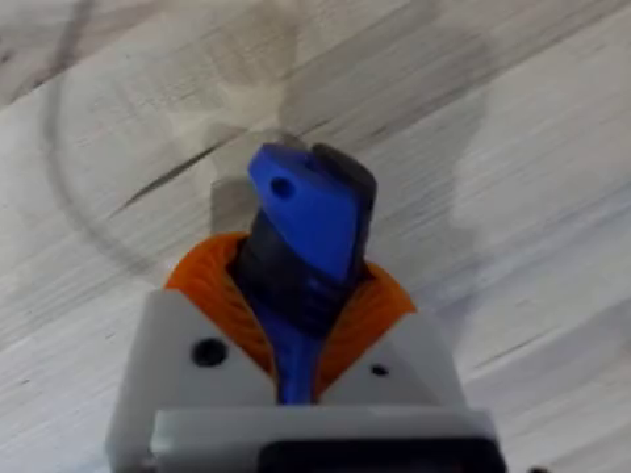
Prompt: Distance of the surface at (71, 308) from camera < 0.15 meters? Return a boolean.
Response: False

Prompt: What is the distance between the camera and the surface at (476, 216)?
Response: The distance between the lens and the surface at (476, 216) is 0.239 meters.

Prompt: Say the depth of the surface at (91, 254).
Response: From the lens, the surface at (91, 254) is about 0.223 meters away.

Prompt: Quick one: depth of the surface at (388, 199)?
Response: The surface at (388, 199) lies at roughly 0.231 meters from the camera.

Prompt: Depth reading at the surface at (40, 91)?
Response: The photo places the surface at (40, 91) at a depth of 0.195 meters.

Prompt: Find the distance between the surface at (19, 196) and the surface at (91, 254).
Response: Straight-line distance, the surface at (19, 196) to the surface at (91, 254): 0.040 meters.

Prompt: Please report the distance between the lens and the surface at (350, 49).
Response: Looking through the camera, the surface at (350, 49) is about 0.204 meters away.

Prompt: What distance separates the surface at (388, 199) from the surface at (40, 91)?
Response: Taking depth into account, the surface at (388, 199) and the surface at (40, 91) are 0.160 meters apart.

